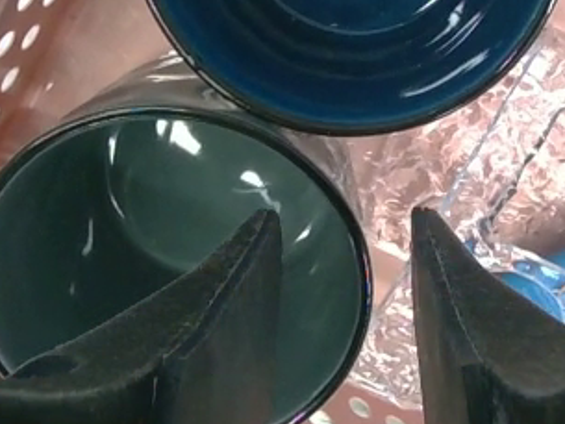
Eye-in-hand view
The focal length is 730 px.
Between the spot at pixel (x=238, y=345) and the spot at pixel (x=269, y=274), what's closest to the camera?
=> The spot at pixel (x=238, y=345).
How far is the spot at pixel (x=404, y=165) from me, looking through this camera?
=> Around 24.8 cm.
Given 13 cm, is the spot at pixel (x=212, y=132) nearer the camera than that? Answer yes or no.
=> No.
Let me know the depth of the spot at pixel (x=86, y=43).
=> Around 24.1 cm.
